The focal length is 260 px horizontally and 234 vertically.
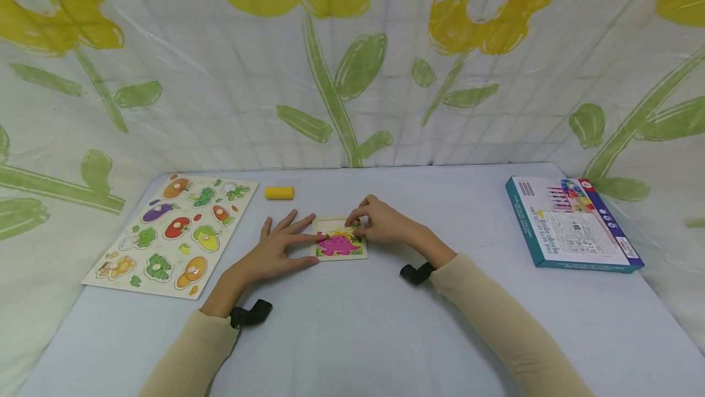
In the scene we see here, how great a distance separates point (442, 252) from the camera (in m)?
0.412

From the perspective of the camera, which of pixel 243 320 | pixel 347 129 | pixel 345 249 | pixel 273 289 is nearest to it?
pixel 243 320

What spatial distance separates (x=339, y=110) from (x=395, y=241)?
11.93 inches

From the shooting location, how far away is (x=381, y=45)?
1.291 ft

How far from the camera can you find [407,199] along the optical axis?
0.595 metres

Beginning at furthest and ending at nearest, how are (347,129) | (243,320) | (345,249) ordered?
(347,129)
(345,249)
(243,320)

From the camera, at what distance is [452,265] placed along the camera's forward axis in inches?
15.46

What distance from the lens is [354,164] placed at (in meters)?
0.645

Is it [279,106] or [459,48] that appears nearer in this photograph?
[459,48]

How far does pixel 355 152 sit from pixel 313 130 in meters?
0.122

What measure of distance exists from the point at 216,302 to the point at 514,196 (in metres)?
0.604

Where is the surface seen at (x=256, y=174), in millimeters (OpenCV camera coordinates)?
(-249, -67, 646)

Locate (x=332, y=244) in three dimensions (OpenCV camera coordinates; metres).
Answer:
(-0.047, 0.099, 0.514)

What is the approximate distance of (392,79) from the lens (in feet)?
1.443

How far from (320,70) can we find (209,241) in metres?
0.412

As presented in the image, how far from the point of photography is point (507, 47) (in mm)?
408

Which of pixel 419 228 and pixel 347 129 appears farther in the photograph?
pixel 347 129

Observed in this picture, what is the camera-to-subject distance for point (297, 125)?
516 millimetres

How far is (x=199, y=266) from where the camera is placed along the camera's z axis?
0.483 metres

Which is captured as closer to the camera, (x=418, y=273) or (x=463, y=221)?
(x=418, y=273)

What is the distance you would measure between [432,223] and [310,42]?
452mm

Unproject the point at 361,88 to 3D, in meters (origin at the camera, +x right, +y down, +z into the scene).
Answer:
(0.008, -0.219, 0.466)

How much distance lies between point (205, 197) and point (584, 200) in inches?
31.88
